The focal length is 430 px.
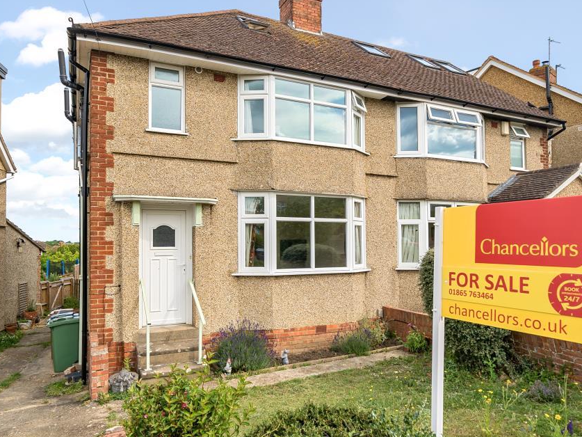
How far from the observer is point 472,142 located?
418 inches

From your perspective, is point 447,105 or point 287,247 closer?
point 287,247

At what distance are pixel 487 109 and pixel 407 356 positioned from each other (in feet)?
22.0

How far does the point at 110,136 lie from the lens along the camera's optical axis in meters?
7.14

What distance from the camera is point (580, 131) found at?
16075mm

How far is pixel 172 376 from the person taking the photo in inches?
127

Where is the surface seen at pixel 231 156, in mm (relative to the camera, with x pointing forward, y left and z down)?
(8025, 1117, -1178)

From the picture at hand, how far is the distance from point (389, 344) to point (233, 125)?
210 inches

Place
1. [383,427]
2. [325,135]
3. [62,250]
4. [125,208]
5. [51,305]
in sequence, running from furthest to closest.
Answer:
[62,250], [51,305], [325,135], [125,208], [383,427]

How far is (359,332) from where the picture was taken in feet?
27.9

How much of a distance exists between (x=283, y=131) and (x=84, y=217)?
4078 mm

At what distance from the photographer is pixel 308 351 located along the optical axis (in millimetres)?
8206

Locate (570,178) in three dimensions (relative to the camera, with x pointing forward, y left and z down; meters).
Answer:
(10.39, -6.85, -0.98)

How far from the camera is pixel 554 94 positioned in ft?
54.4

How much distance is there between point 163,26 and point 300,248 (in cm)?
532

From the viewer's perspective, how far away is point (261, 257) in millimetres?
8063

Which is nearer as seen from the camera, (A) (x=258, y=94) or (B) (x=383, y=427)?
(B) (x=383, y=427)

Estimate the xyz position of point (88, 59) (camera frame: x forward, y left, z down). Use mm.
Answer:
(7733, 3692, -2901)

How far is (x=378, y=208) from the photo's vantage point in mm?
9630

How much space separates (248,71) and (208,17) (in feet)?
11.6

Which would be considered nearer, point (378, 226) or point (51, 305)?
point (378, 226)

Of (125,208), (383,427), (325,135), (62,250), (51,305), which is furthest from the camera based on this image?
(62,250)

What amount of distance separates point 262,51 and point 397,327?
6446 mm
